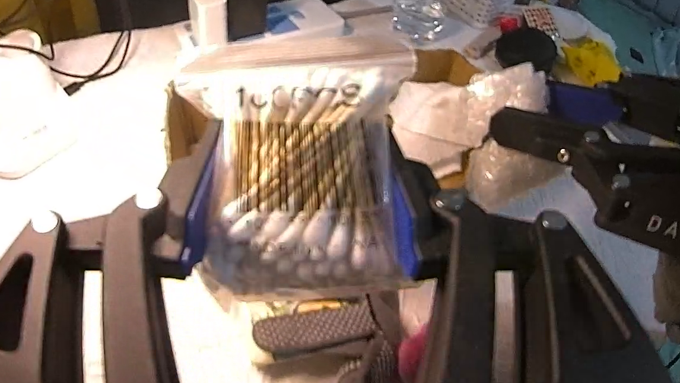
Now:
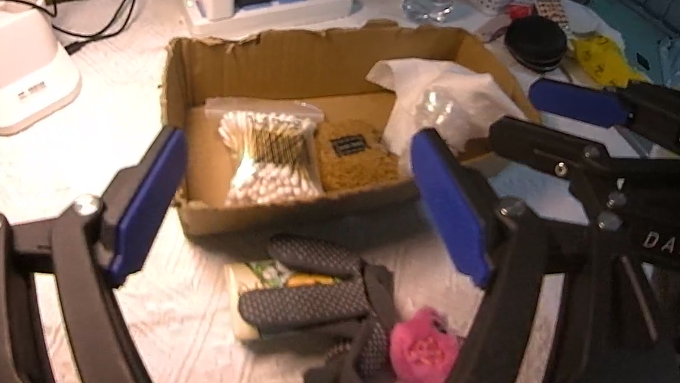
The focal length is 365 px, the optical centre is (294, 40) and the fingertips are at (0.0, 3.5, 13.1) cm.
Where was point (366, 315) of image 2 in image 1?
[373, 334]
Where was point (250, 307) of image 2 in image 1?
[264, 334]
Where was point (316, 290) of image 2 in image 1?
[325, 314]
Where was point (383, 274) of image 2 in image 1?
[387, 295]
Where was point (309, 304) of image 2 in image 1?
[319, 328]
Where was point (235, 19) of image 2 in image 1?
[230, 52]
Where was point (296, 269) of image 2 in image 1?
[305, 297]
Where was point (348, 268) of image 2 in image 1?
[354, 292]
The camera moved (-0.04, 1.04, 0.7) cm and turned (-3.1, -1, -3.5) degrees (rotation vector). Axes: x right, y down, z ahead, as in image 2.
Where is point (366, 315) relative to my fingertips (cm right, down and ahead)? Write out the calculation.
Match in image 1: (373, 334)
Lens distortion: too large to triangulate
Depth ≈ 14.5 cm
Right of the camera ≈ 3.7 cm
Down from the camera ≈ 14.1 cm
From the fingertips = (right, down, depth) − fingertips = (3.7, 14.1, 14.5) − (0.0, 3.5, 13.1) = (3.7, 10.6, 1.4) cm
Would the fingertips close on that exact spot? no
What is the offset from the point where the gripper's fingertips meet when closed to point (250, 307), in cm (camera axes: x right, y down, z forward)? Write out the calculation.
Match in image 1: (264, 334)
Lens distortion: too large to triangulate
Depth ≈ 13.7 cm
Right of the camera ≈ -2.1 cm
Down from the camera ≈ 12.6 cm
From the fingertips = (right, down, depth) − fingertips = (-2.1, 12.6, 13.7) − (0.0, 3.5, 13.1) = (-2.1, 9.1, 0.6) cm
Would the fingertips close on that exact spot? no
